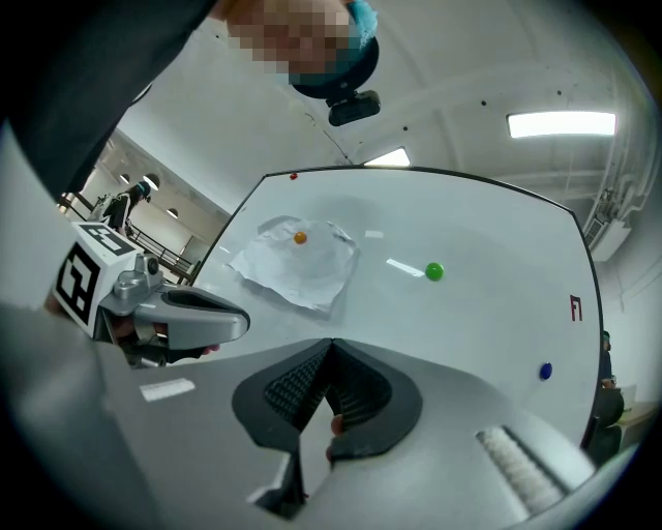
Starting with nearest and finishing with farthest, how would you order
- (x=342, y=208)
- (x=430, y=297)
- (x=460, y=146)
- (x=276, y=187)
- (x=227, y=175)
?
(x=430, y=297) → (x=342, y=208) → (x=276, y=187) → (x=460, y=146) → (x=227, y=175)

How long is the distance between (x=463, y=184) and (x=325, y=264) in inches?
16.52

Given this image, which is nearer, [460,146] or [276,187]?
[276,187]

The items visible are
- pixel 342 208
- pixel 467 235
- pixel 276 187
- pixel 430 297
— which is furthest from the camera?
pixel 276 187

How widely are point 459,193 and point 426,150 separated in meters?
2.341

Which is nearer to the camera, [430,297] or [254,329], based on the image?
[430,297]

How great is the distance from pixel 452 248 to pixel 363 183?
288 mm

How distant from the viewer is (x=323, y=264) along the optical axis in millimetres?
319

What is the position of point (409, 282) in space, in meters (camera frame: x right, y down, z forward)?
(0.134, 0.036, 0.255)

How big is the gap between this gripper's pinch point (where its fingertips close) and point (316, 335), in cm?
17.0

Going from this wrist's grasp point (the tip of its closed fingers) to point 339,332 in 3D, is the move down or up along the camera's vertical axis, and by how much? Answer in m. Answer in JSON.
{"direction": "down", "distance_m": 0.068}

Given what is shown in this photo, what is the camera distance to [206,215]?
367.2 cm

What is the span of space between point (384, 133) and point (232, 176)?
98.73 inches

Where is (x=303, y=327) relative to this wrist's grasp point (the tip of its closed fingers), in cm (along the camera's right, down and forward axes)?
(-4.6, 6.9, 16.4)

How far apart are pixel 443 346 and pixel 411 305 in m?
0.082

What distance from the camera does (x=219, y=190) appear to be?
2277 mm

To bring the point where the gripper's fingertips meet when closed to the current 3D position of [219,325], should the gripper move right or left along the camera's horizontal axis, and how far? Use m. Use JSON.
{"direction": "left", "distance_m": 0.095}

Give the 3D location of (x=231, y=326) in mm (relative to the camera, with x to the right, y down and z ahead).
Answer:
(-96, 62, 126)

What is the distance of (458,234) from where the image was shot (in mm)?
264

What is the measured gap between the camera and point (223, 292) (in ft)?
1.219

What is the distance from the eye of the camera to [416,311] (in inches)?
9.06

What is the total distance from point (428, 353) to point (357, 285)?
6.46 inches

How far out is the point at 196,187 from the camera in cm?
197.5

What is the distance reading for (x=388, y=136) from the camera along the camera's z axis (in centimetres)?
185.2

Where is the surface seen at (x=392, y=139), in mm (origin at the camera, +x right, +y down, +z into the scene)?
(884, -1806, 1874)

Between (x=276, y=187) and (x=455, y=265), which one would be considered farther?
(x=276, y=187)

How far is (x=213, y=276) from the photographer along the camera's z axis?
0.416 metres
